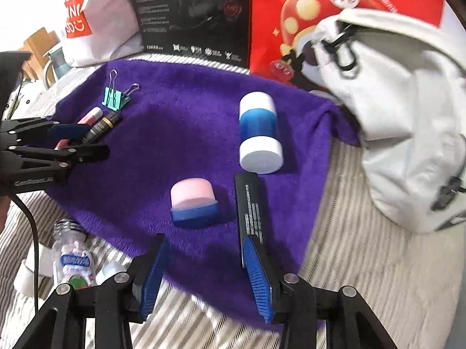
<question>Would the blue-and-white cylinder @ (260,135) go between two walls 2cm apart? Answer yes or no.</question>
<answer>no</answer>
<question>What's the camera's distance to the black stick @ (248,210), in cm? Just the number.</question>
<answer>15.0</answer>
<question>From the black stick @ (248,210), how far is the blue-and-white cylinder @ (260,135), in cm? Just the number.</question>
<answer>6.1</answer>
<question>At what distance from the camera does the pink-and-blue cap @ (194,202) appear, in cm? Just the number.</question>
<answer>14.7</answer>
